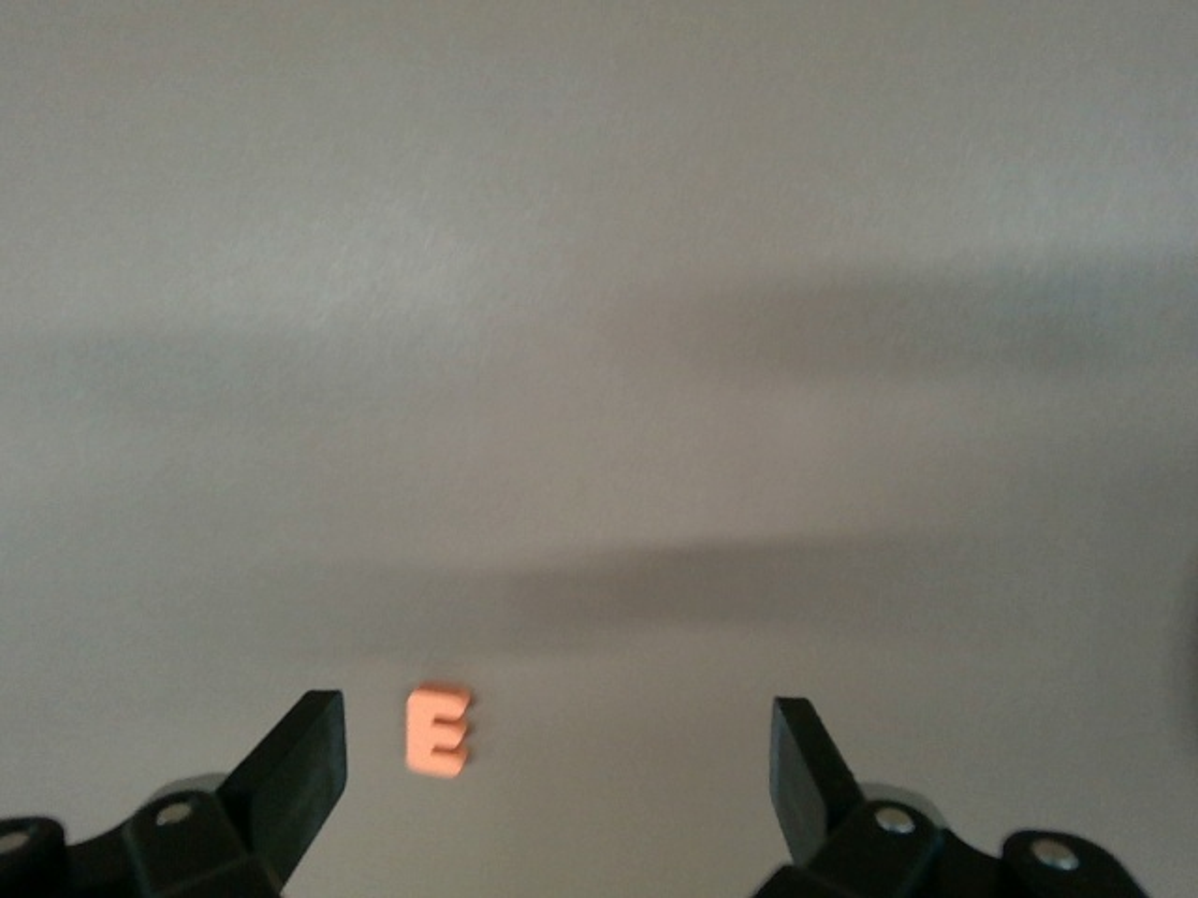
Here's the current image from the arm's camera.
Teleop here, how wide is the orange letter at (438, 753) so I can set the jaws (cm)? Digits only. 2.1
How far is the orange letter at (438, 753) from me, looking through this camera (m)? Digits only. 0.260
